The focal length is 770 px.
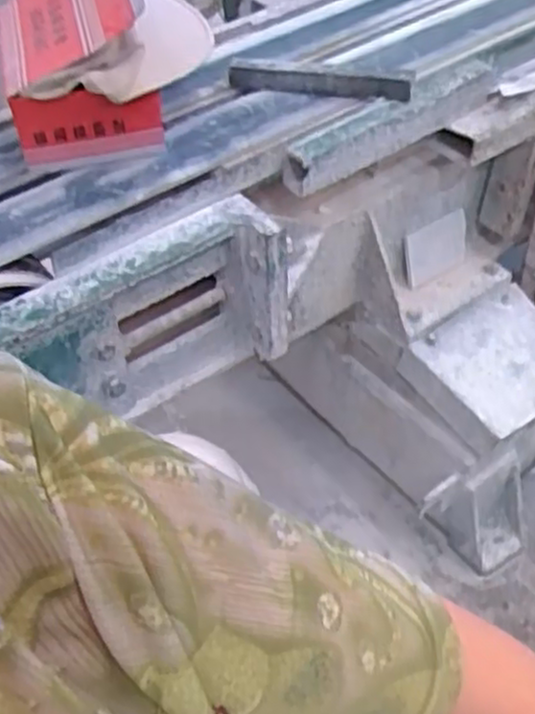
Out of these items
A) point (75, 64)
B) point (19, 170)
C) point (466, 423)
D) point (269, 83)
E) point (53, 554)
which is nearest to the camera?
point (53, 554)

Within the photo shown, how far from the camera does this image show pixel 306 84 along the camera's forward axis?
3.821ft

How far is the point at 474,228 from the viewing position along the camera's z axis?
1.466m

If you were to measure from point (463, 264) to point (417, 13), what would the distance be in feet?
1.407

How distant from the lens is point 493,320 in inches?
54.26

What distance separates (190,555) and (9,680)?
0.060 metres

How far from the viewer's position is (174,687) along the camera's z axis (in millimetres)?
209

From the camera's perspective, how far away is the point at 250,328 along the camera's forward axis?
3.706 ft

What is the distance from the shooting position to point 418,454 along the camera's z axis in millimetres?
1399

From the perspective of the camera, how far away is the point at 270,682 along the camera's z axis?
235mm

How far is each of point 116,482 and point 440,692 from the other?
0.158 meters

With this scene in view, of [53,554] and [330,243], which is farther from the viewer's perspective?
[330,243]

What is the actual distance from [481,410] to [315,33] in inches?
26.93

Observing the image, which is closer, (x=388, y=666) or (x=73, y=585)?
(x=73, y=585)

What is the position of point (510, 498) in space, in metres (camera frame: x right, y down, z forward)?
(0.470, 0.275, 1.476)

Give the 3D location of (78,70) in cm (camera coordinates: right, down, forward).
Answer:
(-23.0, -34.5, 95.7)

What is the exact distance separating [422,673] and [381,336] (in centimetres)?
112.9

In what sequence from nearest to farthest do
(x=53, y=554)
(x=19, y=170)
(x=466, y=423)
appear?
(x=53, y=554) → (x=19, y=170) → (x=466, y=423)

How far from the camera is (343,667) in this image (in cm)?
24.9

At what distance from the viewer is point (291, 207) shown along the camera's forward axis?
122.5 cm

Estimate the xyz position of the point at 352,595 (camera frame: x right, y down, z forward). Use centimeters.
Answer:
(2.9, 8.1, 25.6)

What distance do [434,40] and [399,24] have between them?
9.1 centimetres

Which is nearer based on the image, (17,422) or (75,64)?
(17,422)
